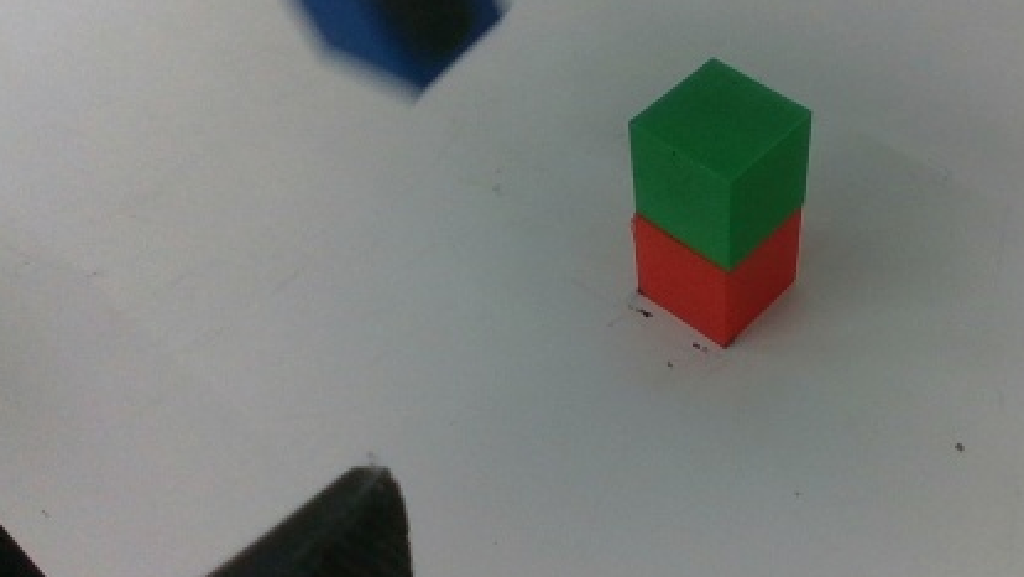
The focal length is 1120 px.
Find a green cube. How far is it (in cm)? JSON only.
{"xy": [721, 137], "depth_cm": 40.7}
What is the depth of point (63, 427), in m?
0.442
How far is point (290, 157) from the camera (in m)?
0.541
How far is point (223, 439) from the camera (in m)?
0.440
